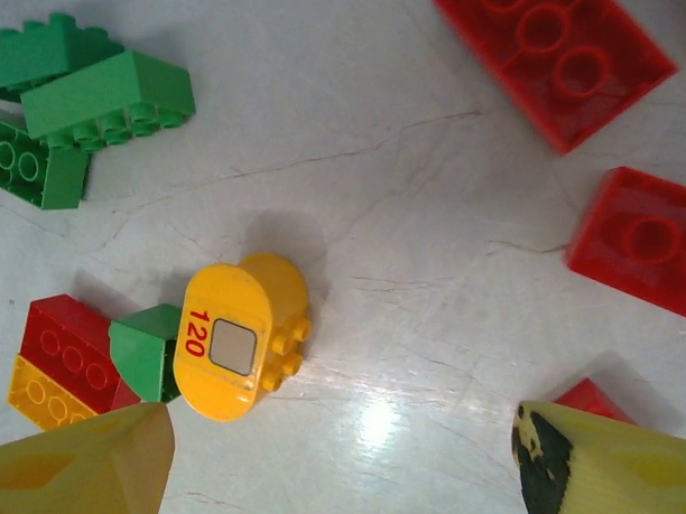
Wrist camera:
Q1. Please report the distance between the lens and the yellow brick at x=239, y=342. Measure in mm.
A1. I'd estimate 160 millimetres.

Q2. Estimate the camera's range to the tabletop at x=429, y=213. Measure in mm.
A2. Depth: 162 millimetres.

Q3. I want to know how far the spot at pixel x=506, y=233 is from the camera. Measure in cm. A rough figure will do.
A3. I'd say 15 centimetres.

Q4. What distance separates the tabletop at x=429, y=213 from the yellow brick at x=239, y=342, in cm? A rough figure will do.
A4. Around 8 centimetres.

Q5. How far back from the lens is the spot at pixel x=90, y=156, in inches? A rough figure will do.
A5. It's roughly 8 inches from the lens.

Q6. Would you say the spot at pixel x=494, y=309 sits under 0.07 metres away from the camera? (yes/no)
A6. no

